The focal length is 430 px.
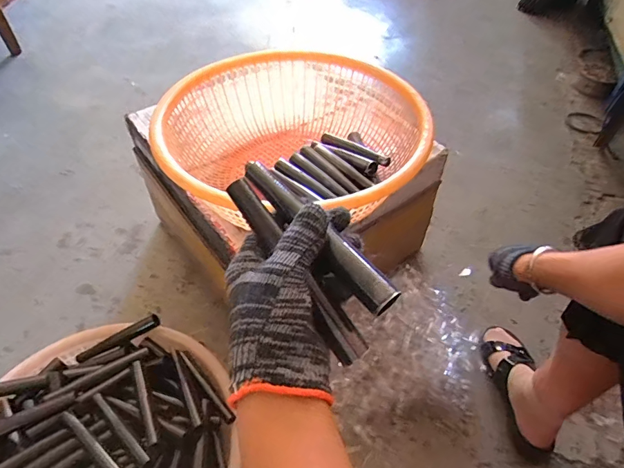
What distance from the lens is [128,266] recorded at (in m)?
0.960

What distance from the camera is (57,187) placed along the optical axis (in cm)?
113.9

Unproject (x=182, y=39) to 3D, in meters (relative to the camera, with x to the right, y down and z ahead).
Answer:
(-0.492, -0.746, 1.648)

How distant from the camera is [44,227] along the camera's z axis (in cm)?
103.7

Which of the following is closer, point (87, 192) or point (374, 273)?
point (374, 273)

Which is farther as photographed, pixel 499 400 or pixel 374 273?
pixel 499 400

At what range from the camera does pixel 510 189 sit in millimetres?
1139

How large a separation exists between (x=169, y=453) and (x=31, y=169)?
0.956 metres

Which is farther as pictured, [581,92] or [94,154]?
[581,92]

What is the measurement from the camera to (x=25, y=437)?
0.592 meters

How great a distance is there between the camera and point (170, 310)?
0.893 meters

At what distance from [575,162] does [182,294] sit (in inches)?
45.33

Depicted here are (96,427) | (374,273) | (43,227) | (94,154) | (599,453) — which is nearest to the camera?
(374,273)

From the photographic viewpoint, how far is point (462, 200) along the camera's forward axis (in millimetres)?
1096

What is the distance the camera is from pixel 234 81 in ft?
2.494

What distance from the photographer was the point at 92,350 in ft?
2.377

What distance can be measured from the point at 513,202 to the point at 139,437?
1.002 m

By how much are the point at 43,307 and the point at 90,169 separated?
441mm

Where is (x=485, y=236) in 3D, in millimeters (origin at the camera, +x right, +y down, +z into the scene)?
(434, 5, 1049)

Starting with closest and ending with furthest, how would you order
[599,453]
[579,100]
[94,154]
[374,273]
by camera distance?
[374,273]
[599,453]
[94,154]
[579,100]

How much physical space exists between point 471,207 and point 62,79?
1.365 m

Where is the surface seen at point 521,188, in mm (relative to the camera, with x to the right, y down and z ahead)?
(572, -124, 1144)

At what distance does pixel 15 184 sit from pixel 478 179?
1242 mm
